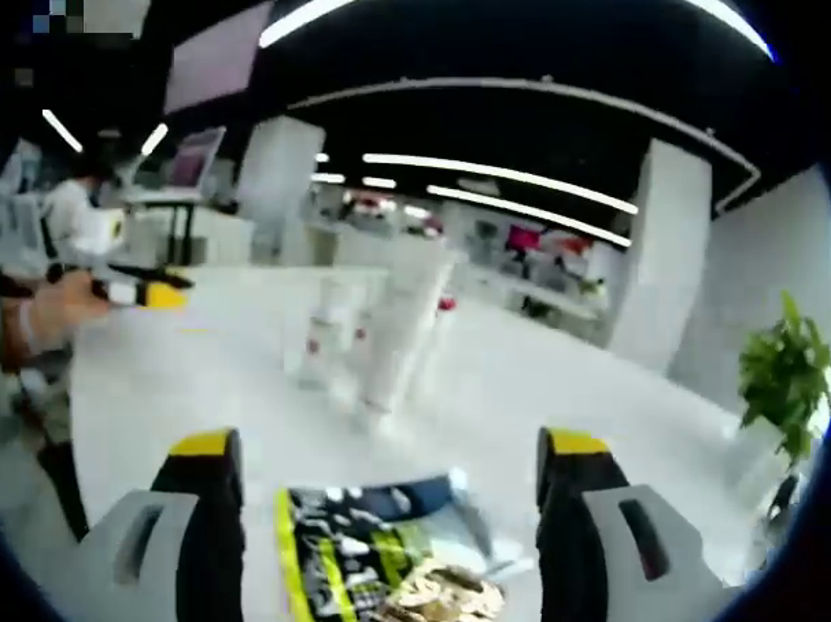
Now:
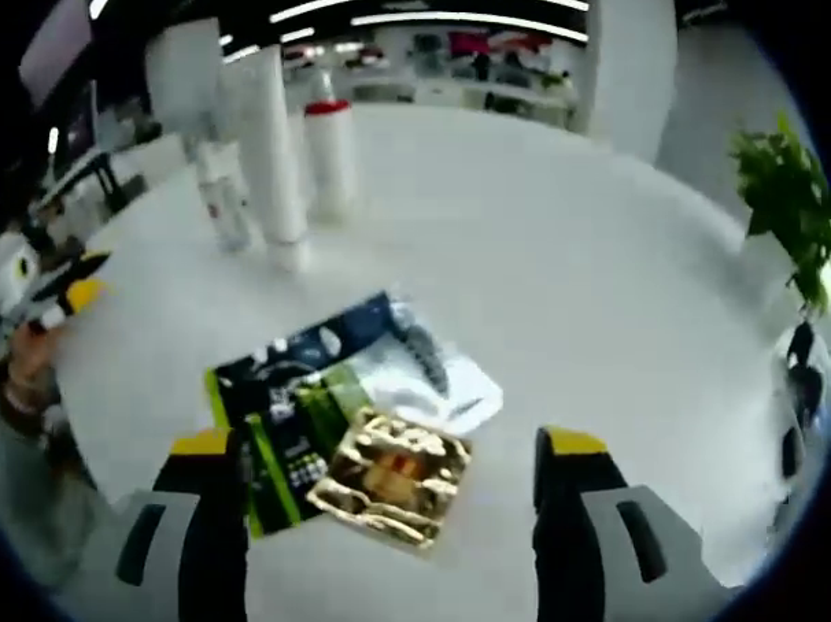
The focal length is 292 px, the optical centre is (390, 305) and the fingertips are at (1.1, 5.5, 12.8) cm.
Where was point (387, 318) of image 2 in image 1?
[448, 494]
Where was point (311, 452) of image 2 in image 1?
[376, 581]
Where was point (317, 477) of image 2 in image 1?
[379, 601]
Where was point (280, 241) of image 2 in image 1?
[372, 404]
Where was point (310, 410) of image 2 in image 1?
[378, 550]
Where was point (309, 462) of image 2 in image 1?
[372, 588]
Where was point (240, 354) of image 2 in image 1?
[314, 484]
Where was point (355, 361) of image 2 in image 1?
[421, 522]
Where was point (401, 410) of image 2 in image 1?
[454, 561]
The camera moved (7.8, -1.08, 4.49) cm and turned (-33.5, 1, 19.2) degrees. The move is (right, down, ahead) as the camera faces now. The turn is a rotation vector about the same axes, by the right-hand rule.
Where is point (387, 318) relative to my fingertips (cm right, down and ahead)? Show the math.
Match in image 1: (448, 494)
Lens distortion: too large to triangulate
Estimated depth ≈ 22.1 cm
Right of the camera = (x − centre x) × depth / focal length = (387 − 390) × 22.1 / 292 = -0.2 cm
Down from the camera = (y − centre y) × depth / focal length = (318 − 305) × 22.1 / 292 = 1.0 cm
From the fingertips = (right, down, depth) − fingertips = (-0.2, 1.0, 22.1) − (1.1, 5.5, 12.8) = (-1.3, -4.5, 9.3) cm
Between the fingers? no
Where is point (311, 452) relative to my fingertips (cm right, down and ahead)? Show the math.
Match in image 1: (376, 581)
Lens distortion: too large to triangulate
Estimated depth ≈ 14.6 cm
Right of the camera ≈ -4.5 cm
Down from the camera ≈ 8.3 cm
From the fingertips = (right, down, depth) − fingertips = (-4.5, 8.3, 14.6) − (1.1, 5.5, 12.8) = (-5.6, 2.8, 1.8) cm
Between the fingers? no
